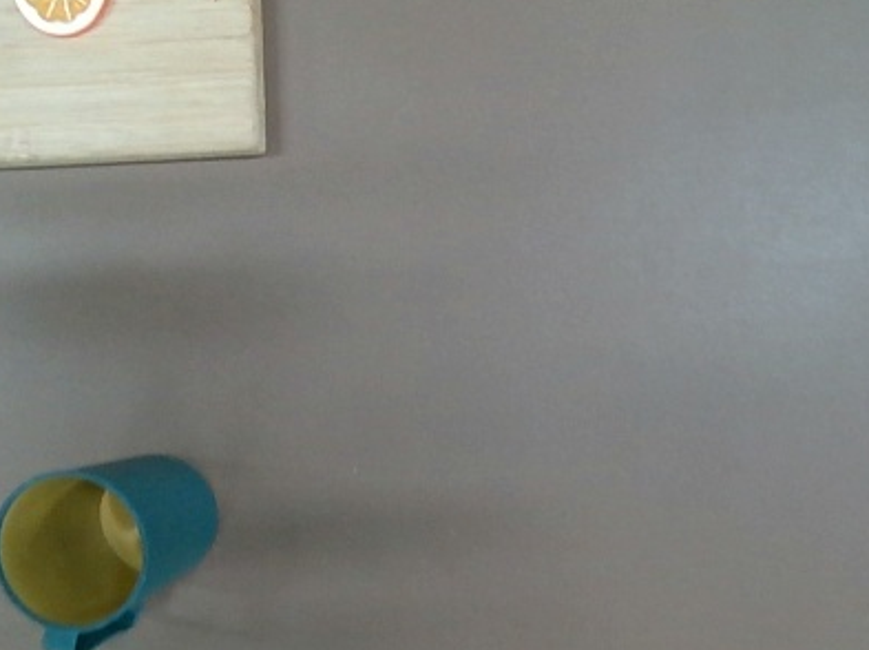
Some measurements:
width across the cup at x=91, y=540: 11.5cm
